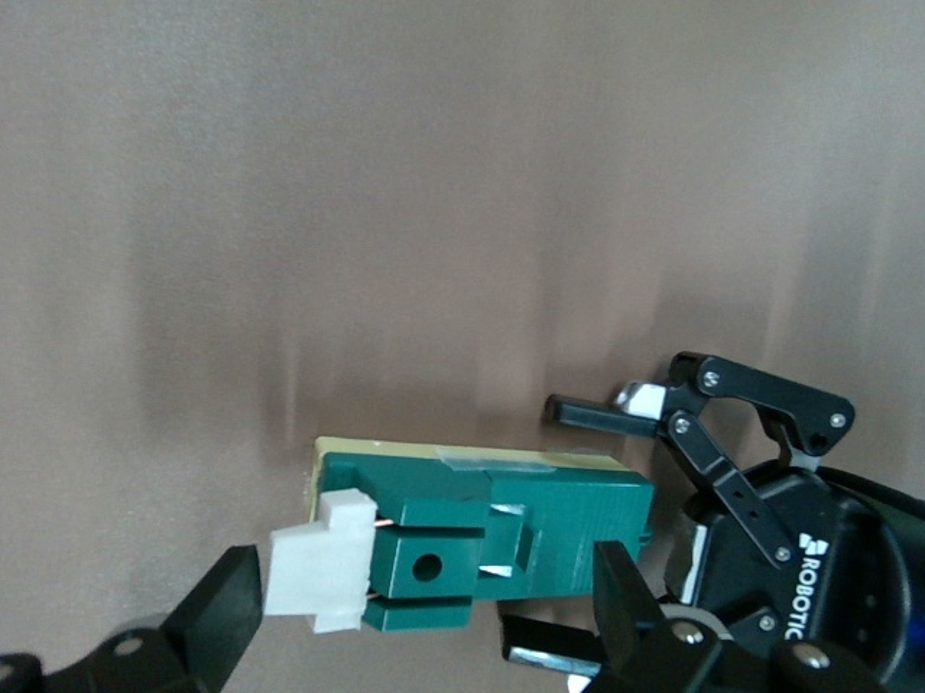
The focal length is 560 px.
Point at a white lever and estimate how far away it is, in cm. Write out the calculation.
Position in the image: (325, 578)
Edges: (315, 631), (325, 493)
Apparent size = sqrt((325 - 315)^2 + (631 - 493)^2) = 138 px
Actual size: about 3.8 cm
Depth = focal length * actual size / apparent size = 560 * 3.8 / 138 = 15.4 cm
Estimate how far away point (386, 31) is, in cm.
17.5
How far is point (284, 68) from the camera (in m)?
0.167
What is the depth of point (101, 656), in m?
0.100
